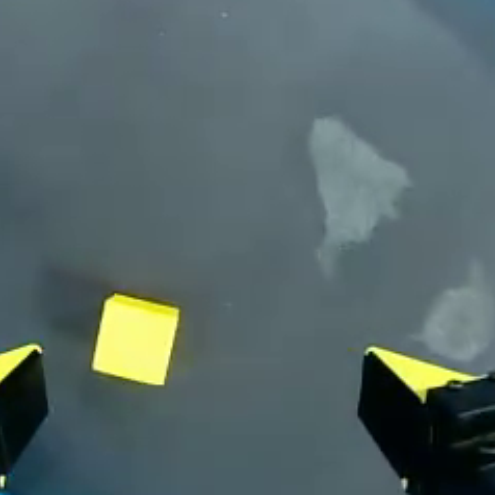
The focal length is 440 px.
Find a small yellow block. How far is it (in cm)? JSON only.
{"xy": [136, 331], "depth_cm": 16.9}
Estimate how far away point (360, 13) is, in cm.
22.2
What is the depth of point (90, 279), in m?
0.197
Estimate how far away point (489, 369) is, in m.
0.200
